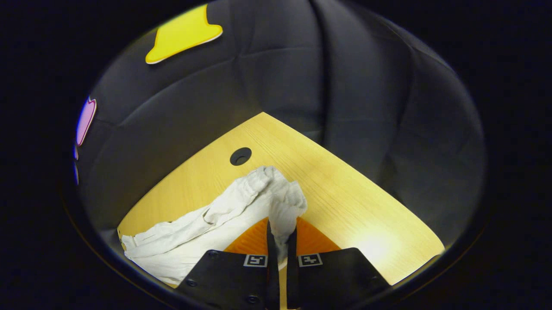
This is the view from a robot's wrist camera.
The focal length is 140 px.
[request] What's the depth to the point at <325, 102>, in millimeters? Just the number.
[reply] 373
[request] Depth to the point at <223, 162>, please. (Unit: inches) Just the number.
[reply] 11.9
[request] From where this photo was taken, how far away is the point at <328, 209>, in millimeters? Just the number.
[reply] 164
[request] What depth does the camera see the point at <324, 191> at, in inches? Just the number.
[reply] 7.3
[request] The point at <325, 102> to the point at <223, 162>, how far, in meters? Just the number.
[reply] 0.349
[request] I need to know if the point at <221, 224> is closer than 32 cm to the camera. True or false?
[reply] true
